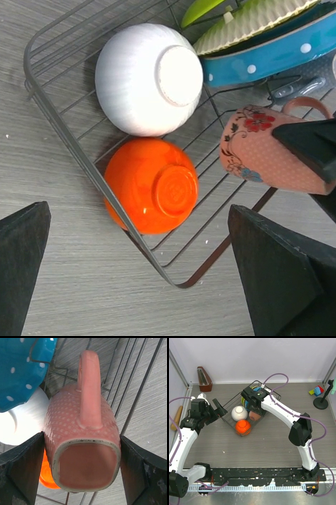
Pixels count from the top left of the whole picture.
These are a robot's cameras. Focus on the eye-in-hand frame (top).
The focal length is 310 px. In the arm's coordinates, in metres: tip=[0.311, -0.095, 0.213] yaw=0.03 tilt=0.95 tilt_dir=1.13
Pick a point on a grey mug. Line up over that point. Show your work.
Grey mug: at (333, 67)
Going straight down, the gripper lands at: (36, 179)
Error right in the image ≈ 0.336 m
Error up in the image ≈ 0.135 m
Image right, in the arm's axes = (cos(yaw), sin(yaw)) = (cos(0.03), sin(0.03)) = (1.000, 0.030)
Image up, in the arm's axes = (-sin(yaw), cos(yaw)) = (-0.030, 1.000)
Move = error right × image right + error up × image up = 0.336 × (1.000, 0.030) + 0.135 × (-0.030, 1.000) = (0.332, 0.145) m
Target = tip + move = (0.311, -0.095) + (0.332, 0.145) = (0.643, 0.050) m
Distance to move = √(0.332² + 0.145²) = 0.362 m
Lined up already (within 0.02 m)? 0.362 ≥ 0.02, so no
